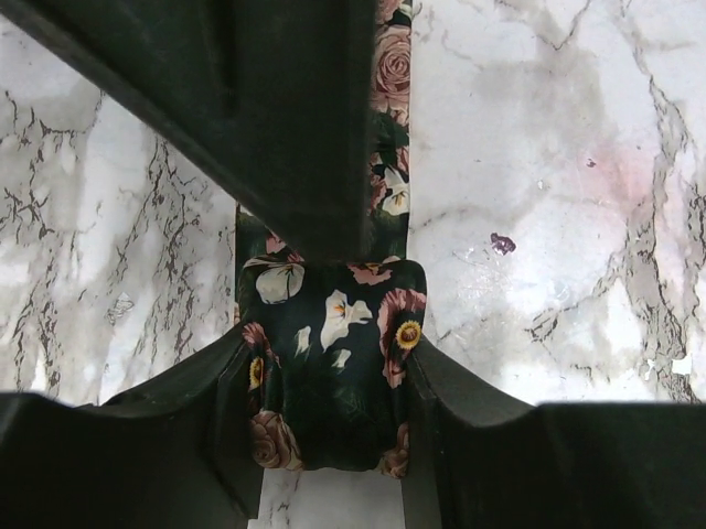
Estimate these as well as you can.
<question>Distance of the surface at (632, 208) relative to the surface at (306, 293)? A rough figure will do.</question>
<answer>About 14 cm</answer>
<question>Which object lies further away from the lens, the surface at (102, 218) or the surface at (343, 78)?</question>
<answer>The surface at (102, 218)</answer>
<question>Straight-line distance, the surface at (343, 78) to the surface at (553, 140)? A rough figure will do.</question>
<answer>About 13 cm</answer>
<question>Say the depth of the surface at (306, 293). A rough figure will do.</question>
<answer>About 11 cm</answer>
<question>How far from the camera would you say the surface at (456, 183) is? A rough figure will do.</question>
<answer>About 17 cm</answer>
